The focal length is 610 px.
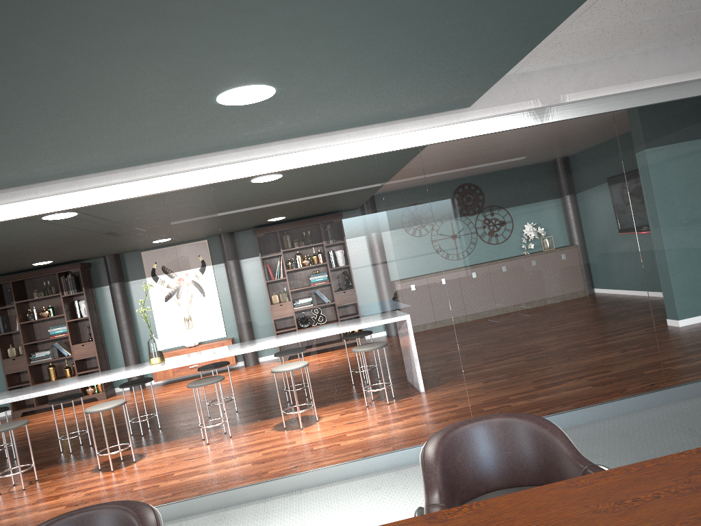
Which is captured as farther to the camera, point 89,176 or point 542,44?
point 89,176

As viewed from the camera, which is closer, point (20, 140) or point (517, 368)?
point (20, 140)

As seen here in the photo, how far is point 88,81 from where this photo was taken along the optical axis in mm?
2025

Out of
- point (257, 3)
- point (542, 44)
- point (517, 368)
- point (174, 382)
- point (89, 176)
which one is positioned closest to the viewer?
point (257, 3)

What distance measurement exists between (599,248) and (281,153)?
2.06 metres

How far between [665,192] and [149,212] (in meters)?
4.08

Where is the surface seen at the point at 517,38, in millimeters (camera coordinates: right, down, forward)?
(679, -914, 2474)

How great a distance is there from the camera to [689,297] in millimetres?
3869

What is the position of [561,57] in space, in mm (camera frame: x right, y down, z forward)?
(1227, -1191, 3527)

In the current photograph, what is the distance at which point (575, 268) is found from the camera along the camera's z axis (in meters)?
3.79

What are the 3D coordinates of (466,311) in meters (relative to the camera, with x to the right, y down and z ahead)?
(0.71, 0.30, 3.72)

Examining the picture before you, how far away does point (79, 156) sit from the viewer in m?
2.97

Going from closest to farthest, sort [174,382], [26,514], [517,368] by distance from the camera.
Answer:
1. [517,368]
2. [26,514]
3. [174,382]

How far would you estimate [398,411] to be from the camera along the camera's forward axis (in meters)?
3.67

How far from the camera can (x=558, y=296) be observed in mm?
3783

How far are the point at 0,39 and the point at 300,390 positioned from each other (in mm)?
2499

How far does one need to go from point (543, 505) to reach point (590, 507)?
0.31ft

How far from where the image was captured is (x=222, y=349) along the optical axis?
358 centimetres

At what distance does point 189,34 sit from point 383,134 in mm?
1913

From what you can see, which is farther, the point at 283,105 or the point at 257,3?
the point at 283,105

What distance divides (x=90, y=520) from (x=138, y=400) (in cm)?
682

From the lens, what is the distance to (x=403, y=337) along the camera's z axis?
3.68 meters

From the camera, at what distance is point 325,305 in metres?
3.64
